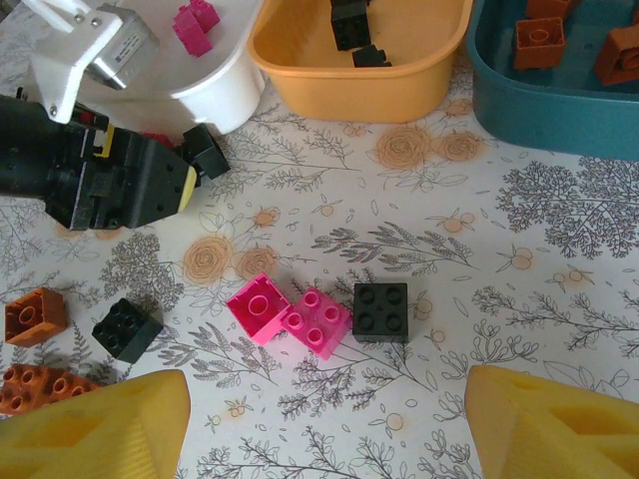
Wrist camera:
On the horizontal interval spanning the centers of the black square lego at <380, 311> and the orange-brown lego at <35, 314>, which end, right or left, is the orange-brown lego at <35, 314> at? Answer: Left.
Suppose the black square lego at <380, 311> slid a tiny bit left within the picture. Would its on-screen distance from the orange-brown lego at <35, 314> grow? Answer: No.
